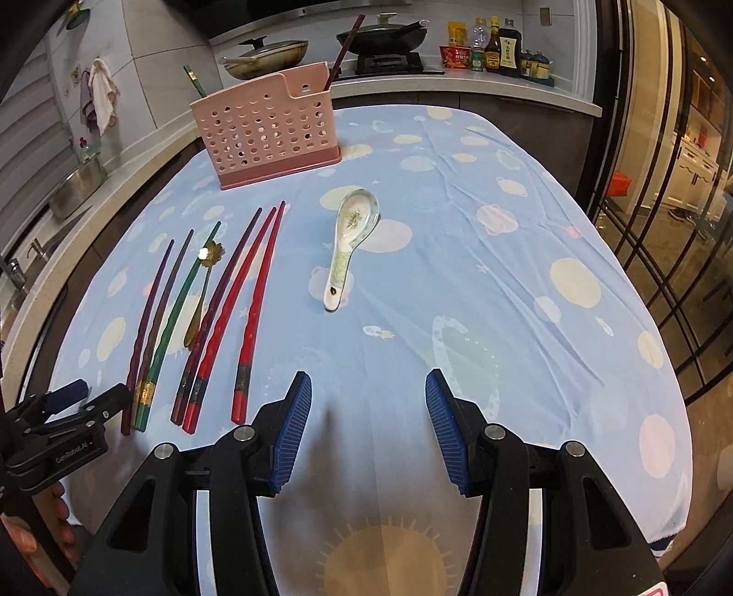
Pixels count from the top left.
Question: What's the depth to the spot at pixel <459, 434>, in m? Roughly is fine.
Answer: approximately 0.08 m

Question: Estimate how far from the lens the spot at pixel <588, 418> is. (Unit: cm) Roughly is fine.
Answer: approximately 12 cm

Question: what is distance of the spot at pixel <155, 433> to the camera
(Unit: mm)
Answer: approximately 146 mm

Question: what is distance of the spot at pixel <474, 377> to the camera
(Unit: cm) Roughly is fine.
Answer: approximately 15 cm

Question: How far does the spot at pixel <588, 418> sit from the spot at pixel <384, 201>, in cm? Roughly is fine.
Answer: approximately 26 cm

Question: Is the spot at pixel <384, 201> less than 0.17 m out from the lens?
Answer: no

